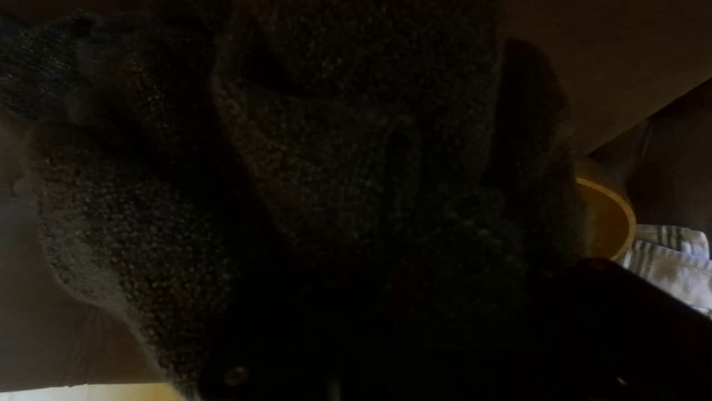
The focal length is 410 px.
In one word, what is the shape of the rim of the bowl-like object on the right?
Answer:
Round
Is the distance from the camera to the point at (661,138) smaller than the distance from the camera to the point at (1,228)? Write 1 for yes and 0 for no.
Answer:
0
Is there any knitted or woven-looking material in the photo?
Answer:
Yes, there is.
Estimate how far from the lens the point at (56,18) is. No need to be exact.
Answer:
~32 cm
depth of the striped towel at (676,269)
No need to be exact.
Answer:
~52 cm
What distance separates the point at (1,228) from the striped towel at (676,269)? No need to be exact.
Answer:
~78 cm
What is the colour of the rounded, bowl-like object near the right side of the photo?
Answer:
Yellow-orange
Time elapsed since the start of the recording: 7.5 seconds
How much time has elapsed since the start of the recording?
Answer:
The elapsed time is 7.5 seconds.
